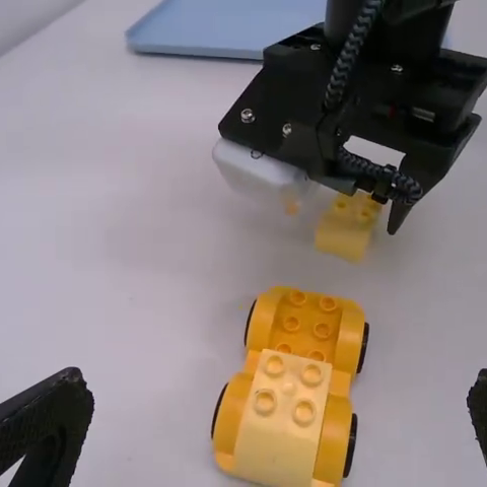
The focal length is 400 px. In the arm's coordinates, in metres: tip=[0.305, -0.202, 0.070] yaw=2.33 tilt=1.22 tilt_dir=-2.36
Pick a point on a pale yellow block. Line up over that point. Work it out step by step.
Pale yellow block: pixel (279, 437)
Where the gripper would land: (291, 474)
Offset right in the image ≈ -0.005 m
Offset up in the image ≈ 0.011 m
Image right, in the arm's axes = (cos(yaw), sin(yaw)) = (cos(2.33), sin(2.33)) = (-0.688, 0.725)
Image up, in the arm's axes = (-sin(yaw), cos(yaw)) = (-0.725, -0.688)
Move = offset right × image right + offset up × image up = -0.005 × (-0.688, 0.725) + 0.011 × (-0.725, -0.688) = (-0.005, -0.011) m
Goal = tip + move = (0.305, -0.202) + (-0.005, -0.011) = (0.300, -0.213) m
Distance to move = √((-0.005)² + (-0.011)²) = 0.012 m
Lined up before the move (within 0.02 m)? 0.012 < 0.02, so yes
